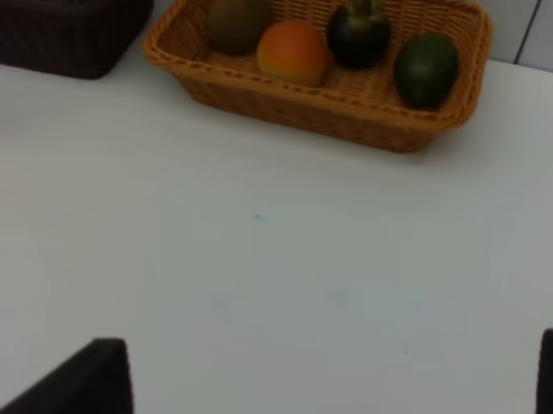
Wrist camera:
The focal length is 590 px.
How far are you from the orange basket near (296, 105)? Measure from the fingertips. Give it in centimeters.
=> 41.7 cm
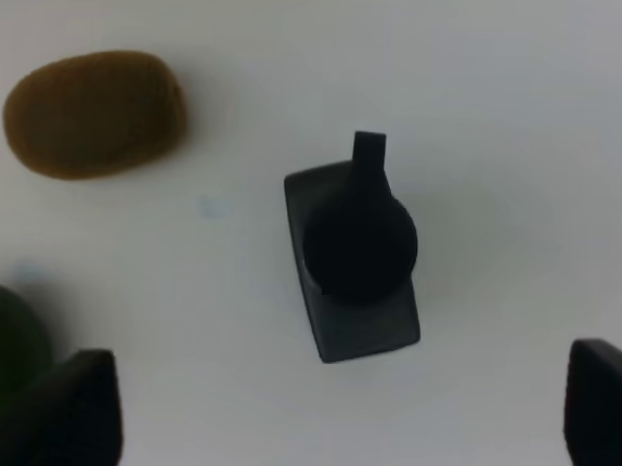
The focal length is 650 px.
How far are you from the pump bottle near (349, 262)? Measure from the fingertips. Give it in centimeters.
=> 6.4 cm
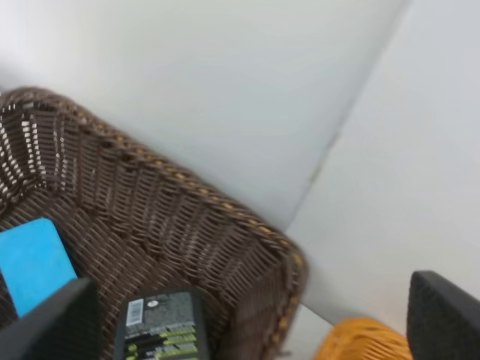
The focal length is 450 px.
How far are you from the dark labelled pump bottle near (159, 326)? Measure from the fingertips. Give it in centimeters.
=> 24.2 cm
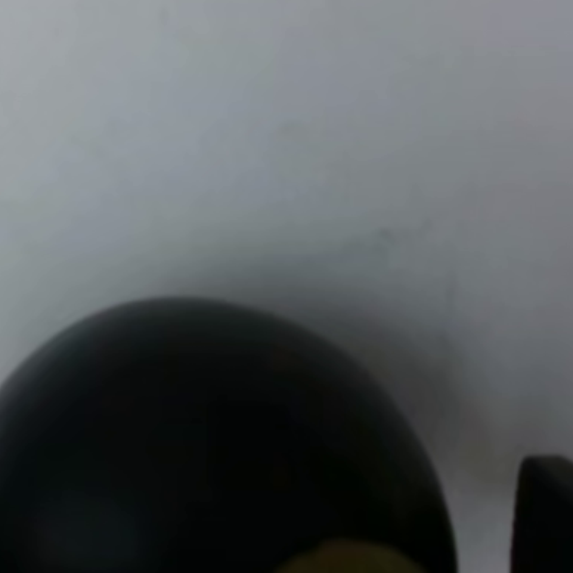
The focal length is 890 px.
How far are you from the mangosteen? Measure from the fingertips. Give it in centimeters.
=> 3.1 cm
